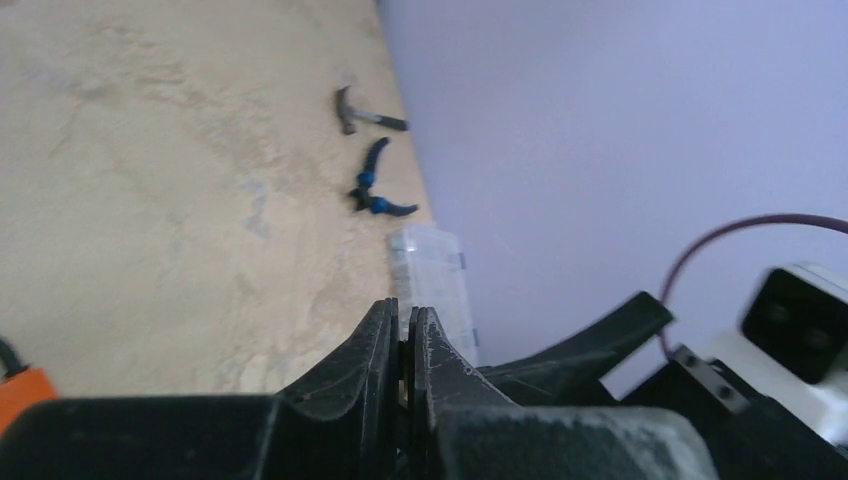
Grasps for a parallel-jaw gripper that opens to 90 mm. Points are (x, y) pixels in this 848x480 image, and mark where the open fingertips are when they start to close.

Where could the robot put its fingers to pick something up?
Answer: [[356, 161], [385, 224]]

